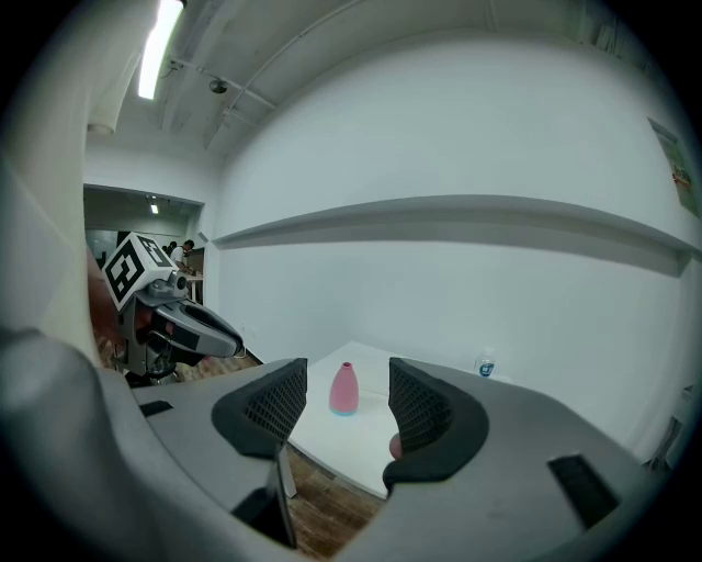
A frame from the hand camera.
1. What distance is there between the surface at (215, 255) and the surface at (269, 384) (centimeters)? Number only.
363
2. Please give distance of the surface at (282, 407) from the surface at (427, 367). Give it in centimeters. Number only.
8
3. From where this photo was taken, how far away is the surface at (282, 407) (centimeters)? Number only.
7
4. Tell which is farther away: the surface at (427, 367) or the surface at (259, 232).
surface at (259, 232)
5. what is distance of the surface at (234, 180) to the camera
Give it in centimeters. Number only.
192
